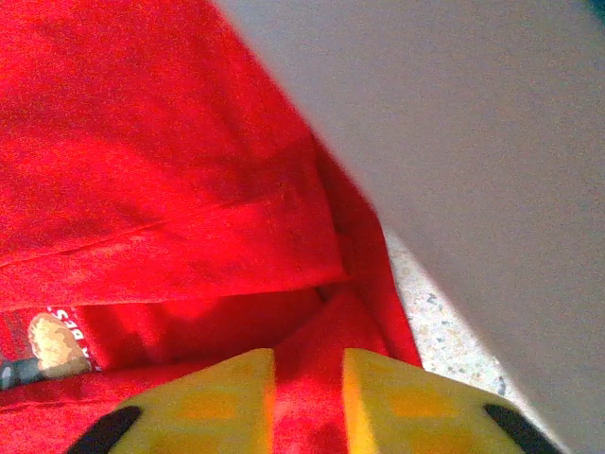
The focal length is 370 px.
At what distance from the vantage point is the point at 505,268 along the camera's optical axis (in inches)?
4.69

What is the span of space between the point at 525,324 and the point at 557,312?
10mm

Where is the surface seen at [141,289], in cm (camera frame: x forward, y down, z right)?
(13.4, 2.1, -5.9)

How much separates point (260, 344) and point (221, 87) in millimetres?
93

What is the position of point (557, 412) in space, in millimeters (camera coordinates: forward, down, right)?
(126, 63, 87)

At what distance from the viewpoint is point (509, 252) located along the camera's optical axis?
0.118 metres

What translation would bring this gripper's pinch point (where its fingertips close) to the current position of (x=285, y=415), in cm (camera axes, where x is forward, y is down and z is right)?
(1.8, 2.1, -0.7)

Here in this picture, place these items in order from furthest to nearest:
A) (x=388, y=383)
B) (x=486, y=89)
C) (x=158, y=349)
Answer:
1. (x=158, y=349)
2. (x=486, y=89)
3. (x=388, y=383)

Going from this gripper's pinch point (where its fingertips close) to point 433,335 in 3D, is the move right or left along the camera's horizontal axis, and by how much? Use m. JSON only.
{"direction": "right", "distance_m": 0.045}

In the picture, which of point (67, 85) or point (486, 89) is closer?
point (486, 89)

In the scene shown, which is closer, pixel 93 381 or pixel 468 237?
pixel 468 237

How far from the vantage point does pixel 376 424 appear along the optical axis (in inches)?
2.42

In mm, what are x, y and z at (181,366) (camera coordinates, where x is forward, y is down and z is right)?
(147, 54, -49)

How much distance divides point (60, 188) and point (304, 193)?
9.4 cm

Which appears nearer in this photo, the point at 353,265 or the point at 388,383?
the point at 388,383

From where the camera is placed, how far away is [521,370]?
12.6 cm

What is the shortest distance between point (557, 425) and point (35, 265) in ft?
0.663

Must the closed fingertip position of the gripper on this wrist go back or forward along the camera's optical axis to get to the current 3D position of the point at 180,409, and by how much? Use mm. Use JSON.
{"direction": "back", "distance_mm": 25}

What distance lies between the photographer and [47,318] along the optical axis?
0.578 feet

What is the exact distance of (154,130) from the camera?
128 mm

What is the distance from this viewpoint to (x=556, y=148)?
107mm

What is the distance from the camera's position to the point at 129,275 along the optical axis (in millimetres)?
134

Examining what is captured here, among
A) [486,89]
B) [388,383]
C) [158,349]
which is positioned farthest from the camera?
[158,349]

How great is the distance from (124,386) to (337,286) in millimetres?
100

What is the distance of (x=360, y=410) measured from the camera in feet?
0.238

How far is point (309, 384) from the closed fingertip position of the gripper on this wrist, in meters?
0.021

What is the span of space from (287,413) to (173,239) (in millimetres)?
69
